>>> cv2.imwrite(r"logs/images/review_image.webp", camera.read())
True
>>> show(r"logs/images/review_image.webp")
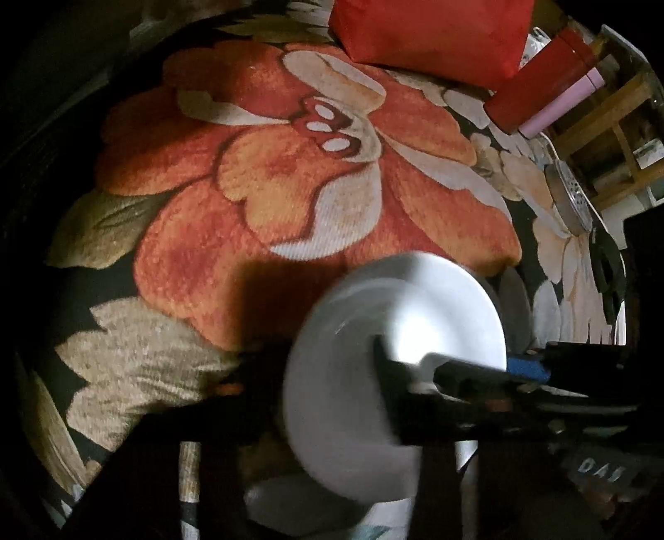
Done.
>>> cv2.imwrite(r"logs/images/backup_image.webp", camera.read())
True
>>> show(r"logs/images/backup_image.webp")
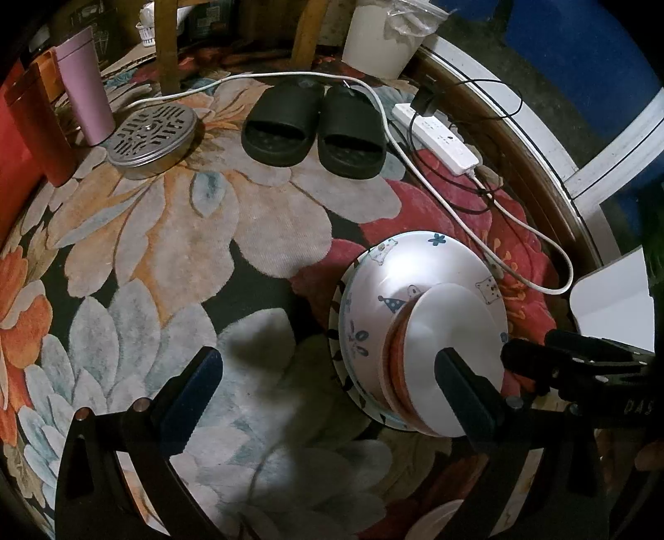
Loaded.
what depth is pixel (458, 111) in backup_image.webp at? 46.9 centimeters.
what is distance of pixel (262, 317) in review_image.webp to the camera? 12.7 centimeters.
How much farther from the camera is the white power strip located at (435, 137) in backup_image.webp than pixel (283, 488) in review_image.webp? 27.2 centimeters.
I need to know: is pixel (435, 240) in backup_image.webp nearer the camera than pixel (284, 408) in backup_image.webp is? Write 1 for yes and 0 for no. 0
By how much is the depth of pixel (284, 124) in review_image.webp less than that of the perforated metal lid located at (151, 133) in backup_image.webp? 7.6 centimeters.
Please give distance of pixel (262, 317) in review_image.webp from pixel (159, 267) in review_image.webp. 6.4 centimeters.
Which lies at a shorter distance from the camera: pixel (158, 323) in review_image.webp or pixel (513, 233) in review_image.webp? Pixel (158, 323) in review_image.webp.
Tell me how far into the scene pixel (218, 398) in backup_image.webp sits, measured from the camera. 19.6 centimeters.
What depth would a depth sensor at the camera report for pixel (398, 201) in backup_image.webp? 32.7 centimeters.
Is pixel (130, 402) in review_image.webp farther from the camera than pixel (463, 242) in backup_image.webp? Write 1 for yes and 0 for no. 0
